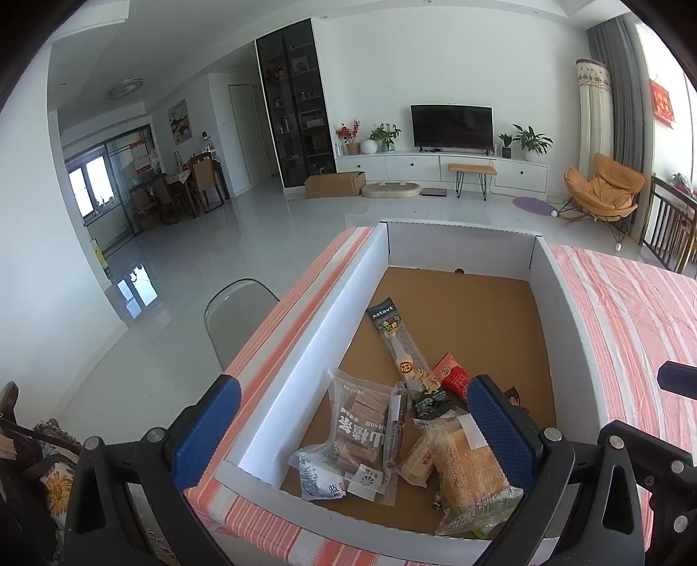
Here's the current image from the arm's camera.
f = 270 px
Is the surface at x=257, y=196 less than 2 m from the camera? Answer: no
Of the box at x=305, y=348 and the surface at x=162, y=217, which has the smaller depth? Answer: the box at x=305, y=348
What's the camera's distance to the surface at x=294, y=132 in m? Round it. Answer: ~2.8 m
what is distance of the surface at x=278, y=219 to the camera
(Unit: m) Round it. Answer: ~2.6 m
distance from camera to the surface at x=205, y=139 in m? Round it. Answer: ~3.3 m
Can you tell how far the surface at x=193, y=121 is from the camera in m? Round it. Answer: ~3.2 m
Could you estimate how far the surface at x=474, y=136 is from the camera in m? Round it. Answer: ~2.2 m
